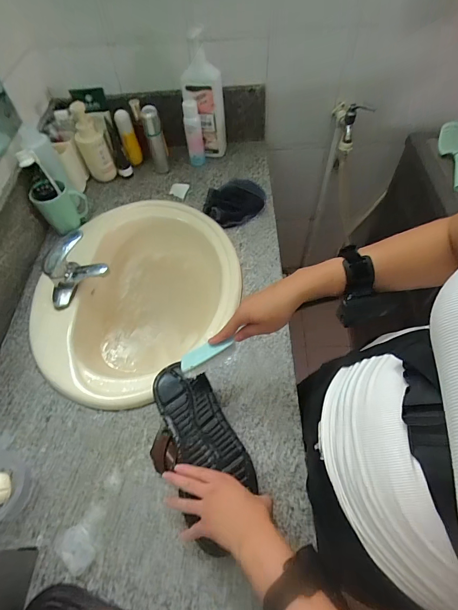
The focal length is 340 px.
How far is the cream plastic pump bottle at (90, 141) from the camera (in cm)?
89.8
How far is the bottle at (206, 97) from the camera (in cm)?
89.4
